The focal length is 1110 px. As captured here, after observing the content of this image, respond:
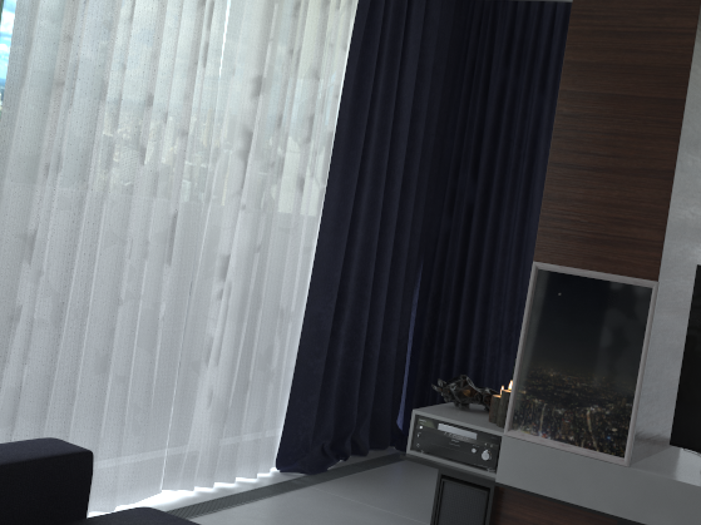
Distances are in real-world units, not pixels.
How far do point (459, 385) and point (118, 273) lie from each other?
1621 mm

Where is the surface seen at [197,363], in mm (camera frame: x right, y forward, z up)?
(-641, 4628, -424)

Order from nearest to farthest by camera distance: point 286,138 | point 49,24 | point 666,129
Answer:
1. point 49,24
2. point 666,129
3. point 286,138

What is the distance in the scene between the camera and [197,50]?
4240mm

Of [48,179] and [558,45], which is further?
[558,45]

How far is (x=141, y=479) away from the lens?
4421 mm

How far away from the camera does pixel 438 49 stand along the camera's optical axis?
19.9 feet

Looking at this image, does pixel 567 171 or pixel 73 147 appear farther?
pixel 567 171

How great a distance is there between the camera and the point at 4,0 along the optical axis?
372 cm

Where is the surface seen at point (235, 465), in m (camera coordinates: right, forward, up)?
(-0.52, 4.97, -0.90)

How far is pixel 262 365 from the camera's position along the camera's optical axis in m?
5.08

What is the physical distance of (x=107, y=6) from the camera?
12.6 ft

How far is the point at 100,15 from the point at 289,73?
1152 millimetres

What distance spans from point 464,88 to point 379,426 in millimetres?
1927

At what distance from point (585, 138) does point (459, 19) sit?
204cm

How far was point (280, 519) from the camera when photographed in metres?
4.59

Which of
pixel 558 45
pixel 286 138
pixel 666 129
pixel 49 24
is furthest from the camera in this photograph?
pixel 558 45

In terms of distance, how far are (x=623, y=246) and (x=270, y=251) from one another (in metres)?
1.55

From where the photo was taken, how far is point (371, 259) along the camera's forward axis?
5.68 meters

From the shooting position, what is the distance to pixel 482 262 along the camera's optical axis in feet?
19.9

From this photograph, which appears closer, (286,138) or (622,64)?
(622,64)

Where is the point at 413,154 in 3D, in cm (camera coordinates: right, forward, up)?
(33, 595, 58)

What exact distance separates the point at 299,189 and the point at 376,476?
154 centimetres
